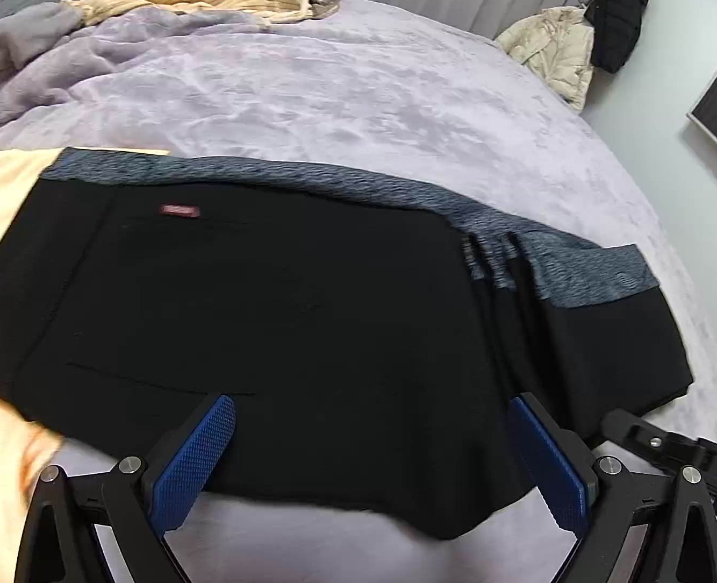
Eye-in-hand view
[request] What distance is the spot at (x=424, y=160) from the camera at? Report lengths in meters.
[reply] 0.300 m.
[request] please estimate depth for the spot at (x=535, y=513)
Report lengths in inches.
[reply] 5.4 in.
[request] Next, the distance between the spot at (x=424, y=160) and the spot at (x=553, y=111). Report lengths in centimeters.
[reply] 64.8 cm.
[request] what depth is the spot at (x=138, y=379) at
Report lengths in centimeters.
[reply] 12.2 cm.
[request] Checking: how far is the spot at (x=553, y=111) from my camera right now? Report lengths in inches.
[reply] 25.6 in.
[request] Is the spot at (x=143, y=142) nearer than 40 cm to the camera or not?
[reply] Yes.
